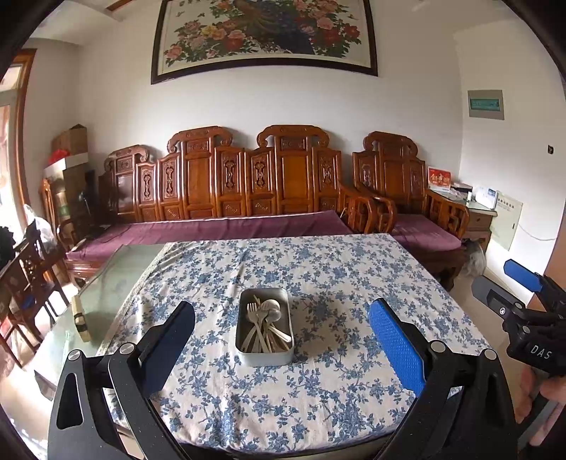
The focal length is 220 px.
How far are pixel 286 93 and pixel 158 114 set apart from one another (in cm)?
101.4

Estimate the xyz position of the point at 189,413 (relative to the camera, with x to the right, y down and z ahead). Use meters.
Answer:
(-0.178, 0.329, 0.287)

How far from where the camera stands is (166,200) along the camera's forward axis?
1.496 meters

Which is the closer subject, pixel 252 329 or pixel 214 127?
pixel 252 329

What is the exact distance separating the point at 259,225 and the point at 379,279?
873 mm

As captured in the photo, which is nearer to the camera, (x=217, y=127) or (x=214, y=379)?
(x=214, y=379)

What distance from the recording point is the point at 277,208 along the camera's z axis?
1556 mm

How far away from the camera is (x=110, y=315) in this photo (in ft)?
1.611

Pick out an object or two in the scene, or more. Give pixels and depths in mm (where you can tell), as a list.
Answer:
- carved wooden sofa [248,184]: 1509 mm
- grey metal tin [264,356]: 389 mm
- glass-topped table [117,283]
- small box [80,318]
- blue-flowered tablecloth [318,269]: 738 mm

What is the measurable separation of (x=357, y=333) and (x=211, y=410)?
37.9 cm

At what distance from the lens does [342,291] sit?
62.9 cm

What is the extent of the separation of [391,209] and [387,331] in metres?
1.106

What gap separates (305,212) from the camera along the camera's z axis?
1573 millimetres

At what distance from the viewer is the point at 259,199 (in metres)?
1.537

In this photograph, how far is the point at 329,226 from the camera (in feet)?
4.384

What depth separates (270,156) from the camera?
1473mm

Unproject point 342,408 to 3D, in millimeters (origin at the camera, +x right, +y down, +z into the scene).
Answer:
(113, 316, 309)

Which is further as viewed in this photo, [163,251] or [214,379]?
[163,251]
